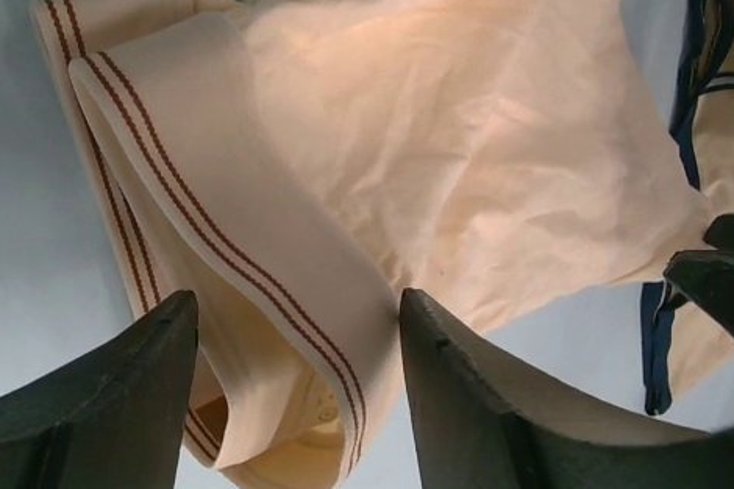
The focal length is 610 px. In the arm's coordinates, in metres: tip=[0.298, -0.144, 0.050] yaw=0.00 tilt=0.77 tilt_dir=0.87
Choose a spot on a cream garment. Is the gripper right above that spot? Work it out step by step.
Cream garment: pixel (417, 110)
Going straight down, the gripper lands at: (291, 299)
Gap right in the picture ≈ 0.066 m
Gap up in the picture ≈ 0.036 m
Picture right, in the arm's axes = (cos(yaw), sin(yaw)) = (cos(0.00), sin(0.00)) = (1.000, 0.000)
Picture up, in the arm's axes = (-sin(yaw), cos(yaw)) = (0.000, 1.000)
Move = gap right · picture right + gap up · picture up = 0.066 · (1.000, 0.000) + 0.036 · (0.000, 1.000) = (0.066, 0.036) m
Target = tip + move = (0.298, -0.144) + (0.066, 0.036) = (0.364, -0.108) m
Distance to move = √(0.066² + 0.036²) = 0.075 m
Lined up (within 0.02 m)? 0.075 ≥ 0.02, so no
